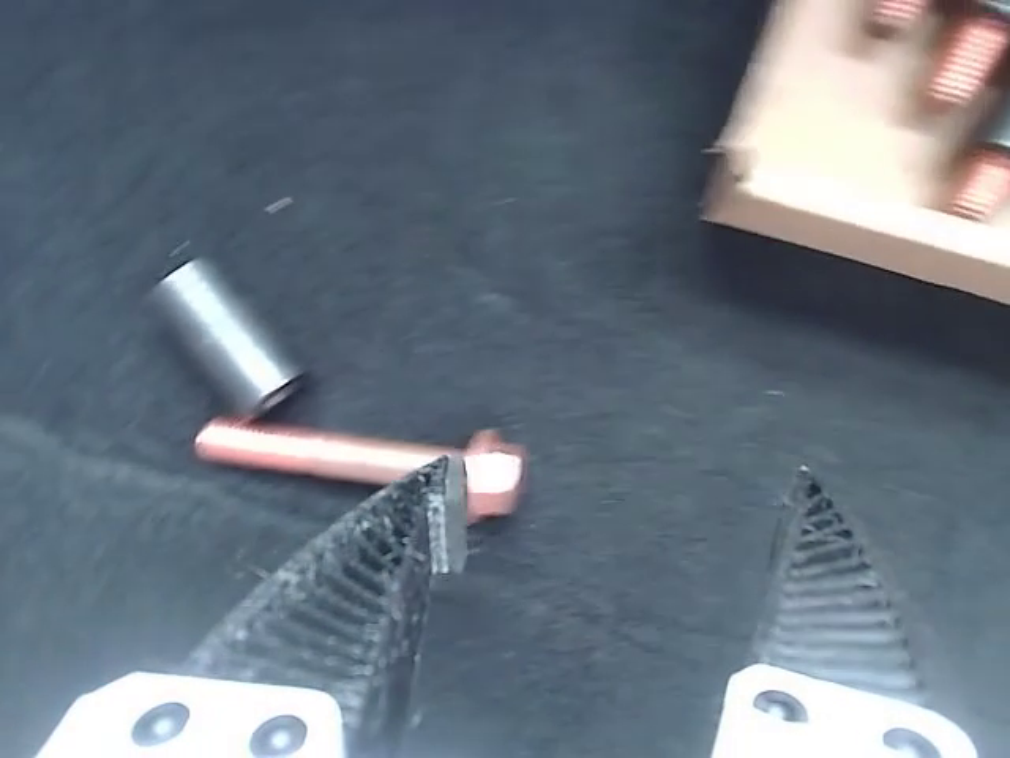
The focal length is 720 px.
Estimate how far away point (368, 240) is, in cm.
17.1
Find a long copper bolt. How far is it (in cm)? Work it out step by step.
Location: (976, 38)
Opposite edges: (941, 43), (995, 72)
Apparent size = sqrt((995 - 941)^2 + (72 - 43)^2) = 61 px
Physical size ≈ 1.2 cm
Depth = focal length * physical size / apparent size = 720 * 1.2 / 61 = 14.2 cm
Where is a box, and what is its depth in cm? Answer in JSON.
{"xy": [829, 166], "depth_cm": 15.3}
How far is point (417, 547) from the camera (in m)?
0.110
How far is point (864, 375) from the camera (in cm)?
16.4
